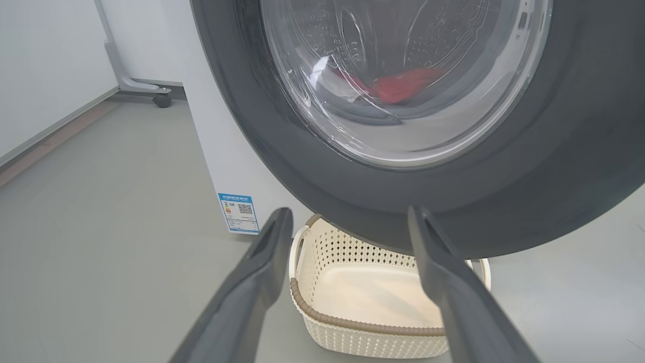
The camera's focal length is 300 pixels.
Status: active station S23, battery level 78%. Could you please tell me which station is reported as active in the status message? The active station is S23.
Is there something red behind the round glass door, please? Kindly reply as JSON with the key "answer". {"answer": "yes"}
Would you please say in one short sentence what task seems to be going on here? The robot seems to be doing laundry at a washing machine.
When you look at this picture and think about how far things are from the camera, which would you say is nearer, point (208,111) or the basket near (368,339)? The basket near (368,339)
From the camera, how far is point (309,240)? Approx. 52.6 cm
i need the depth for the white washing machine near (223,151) Approx. 51.2 cm
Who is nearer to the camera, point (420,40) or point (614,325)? Point (420,40)
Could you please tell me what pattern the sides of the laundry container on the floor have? Rows of small holes
